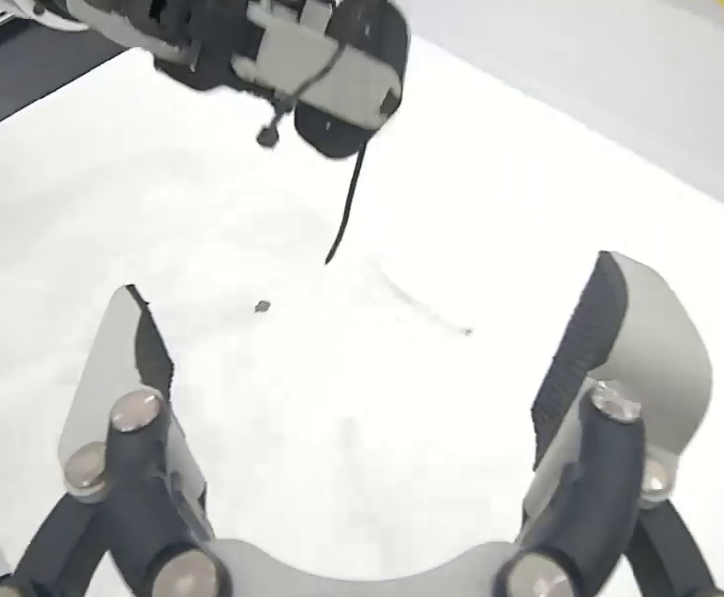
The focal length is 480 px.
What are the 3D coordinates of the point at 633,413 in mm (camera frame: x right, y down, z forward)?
(44, 19, 79)

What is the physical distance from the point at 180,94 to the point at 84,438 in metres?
0.54

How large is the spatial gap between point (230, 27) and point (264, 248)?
28.8 cm

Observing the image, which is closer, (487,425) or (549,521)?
(549,521)

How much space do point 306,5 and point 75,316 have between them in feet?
1.14

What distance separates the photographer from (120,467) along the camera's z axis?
0.255 ft

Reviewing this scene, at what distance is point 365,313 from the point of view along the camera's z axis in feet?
1.29

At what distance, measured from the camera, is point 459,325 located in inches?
14.97

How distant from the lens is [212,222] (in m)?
0.45

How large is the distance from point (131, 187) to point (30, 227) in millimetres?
98

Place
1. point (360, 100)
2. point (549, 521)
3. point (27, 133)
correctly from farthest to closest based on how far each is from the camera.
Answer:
point (27, 133), point (360, 100), point (549, 521)

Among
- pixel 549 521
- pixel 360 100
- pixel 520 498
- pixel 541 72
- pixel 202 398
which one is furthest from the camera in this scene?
pixel 541 72

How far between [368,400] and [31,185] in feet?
1.34

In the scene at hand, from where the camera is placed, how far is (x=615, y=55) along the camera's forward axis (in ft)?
4.04

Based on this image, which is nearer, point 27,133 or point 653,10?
point 27,133

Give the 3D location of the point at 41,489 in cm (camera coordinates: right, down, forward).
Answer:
(-22.2, 13.2, 35.2)

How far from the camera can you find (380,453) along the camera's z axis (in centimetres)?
34.6

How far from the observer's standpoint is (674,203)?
0.41m

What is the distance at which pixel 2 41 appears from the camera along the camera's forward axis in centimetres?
96.2

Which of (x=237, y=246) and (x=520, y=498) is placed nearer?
(x=520, y=498)

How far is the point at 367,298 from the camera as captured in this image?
40.1 centimetres

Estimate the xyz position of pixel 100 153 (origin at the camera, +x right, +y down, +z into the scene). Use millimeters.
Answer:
(-281, -151, 502)

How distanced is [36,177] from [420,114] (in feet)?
1.33
